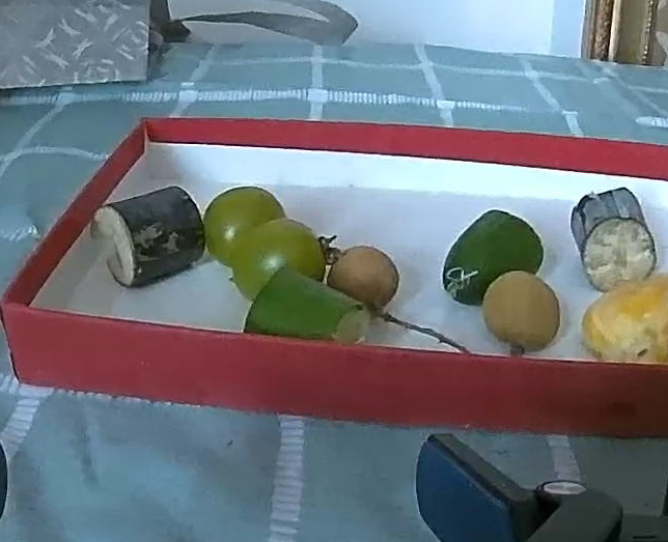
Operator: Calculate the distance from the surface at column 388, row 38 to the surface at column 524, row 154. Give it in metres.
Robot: 0.491 metres
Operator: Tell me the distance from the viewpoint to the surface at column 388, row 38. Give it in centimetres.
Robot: 84.6 centimetres
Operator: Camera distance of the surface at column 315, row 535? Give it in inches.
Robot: 8.4 inches
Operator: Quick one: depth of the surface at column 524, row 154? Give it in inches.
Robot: 15.7 inches
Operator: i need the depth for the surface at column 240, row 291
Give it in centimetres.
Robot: 30.2 centimetres
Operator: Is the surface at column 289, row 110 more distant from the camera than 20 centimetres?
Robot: yes
